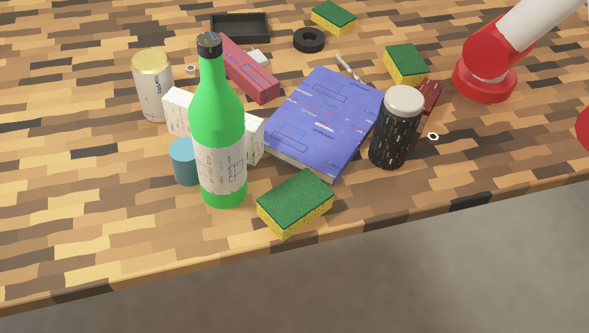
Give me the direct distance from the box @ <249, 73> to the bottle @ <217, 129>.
32.3 centimetres

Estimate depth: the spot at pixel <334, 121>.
87.7 centimetres

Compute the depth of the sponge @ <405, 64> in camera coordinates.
96.3 centimetres

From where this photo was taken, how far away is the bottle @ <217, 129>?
62.5 centimetres

